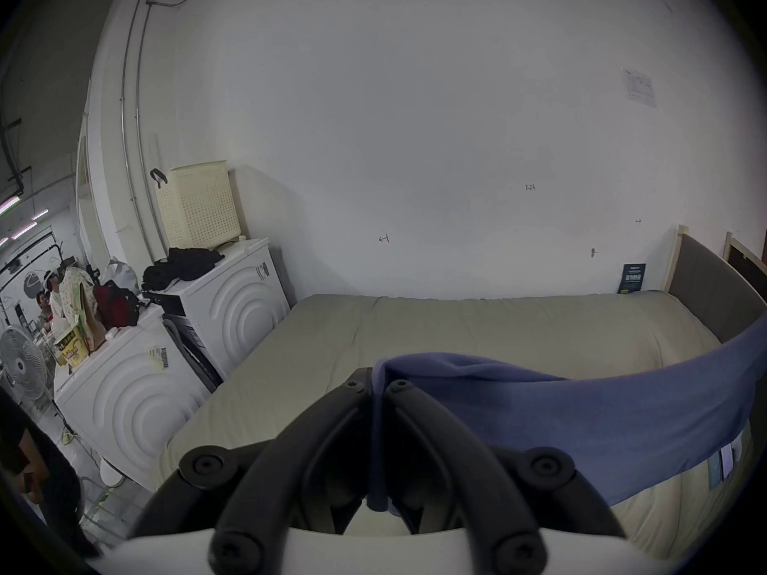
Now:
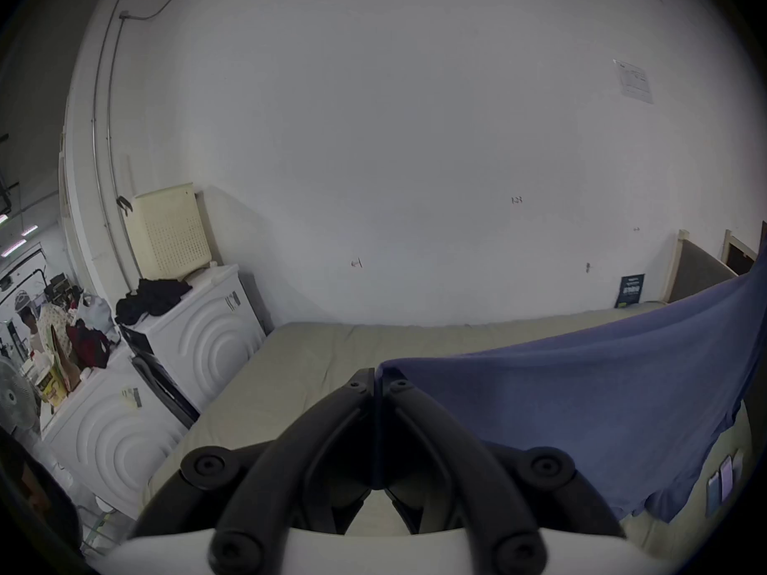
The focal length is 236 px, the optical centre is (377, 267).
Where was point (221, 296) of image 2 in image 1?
[252, 265]
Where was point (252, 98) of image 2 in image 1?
[290, 84]
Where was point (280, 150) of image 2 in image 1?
[316, 132]
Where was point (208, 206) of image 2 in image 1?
[239, 183]
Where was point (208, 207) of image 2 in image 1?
[239, 184]
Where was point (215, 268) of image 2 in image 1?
[244, 241]
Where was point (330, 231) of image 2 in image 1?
[360, 208]
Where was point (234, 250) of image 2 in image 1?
[263, 225]
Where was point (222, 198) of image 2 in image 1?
[254, 176]
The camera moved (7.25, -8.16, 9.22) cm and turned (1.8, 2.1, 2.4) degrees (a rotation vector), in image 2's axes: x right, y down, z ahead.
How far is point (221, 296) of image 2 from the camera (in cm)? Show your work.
Match in image 1: (252, 265)
Lens distortion: too large to triangulate
Depth by eye ≈ 92.7 cm
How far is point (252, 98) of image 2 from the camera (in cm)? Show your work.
Match in image 1: (290, 84)
Lens distortion: too large to triangulate
Depth by eye ≈ 78.1 cm
